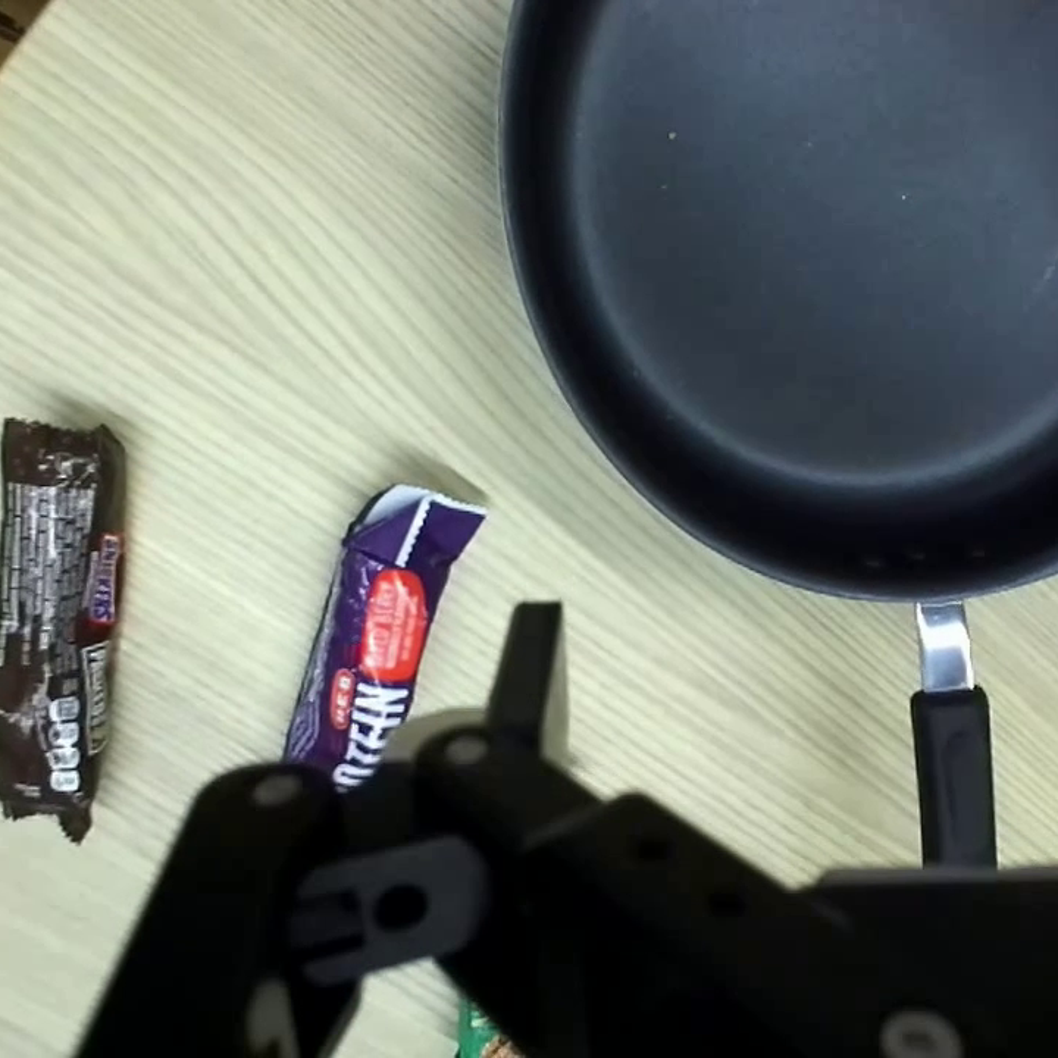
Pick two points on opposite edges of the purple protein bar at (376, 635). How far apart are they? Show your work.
Actual size ~ 3.4 cm
Opposite edges: (324, 615), (420, 652)
Apparent size = sqrt((420 - 324)**2 + (652 - 615)**2) = 103 px
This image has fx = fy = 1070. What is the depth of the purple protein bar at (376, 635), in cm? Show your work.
Distance = focal length * actual size / apparent size = 1070 * 3.4 / 103 = 35.3 cm
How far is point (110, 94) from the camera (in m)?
0.327
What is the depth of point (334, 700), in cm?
35.7
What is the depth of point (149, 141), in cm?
33.3
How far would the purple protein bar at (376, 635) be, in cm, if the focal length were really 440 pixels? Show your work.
Distance = focal length * actual size / apparent size = 440 * 3.4 / 103 = 14.5 cm
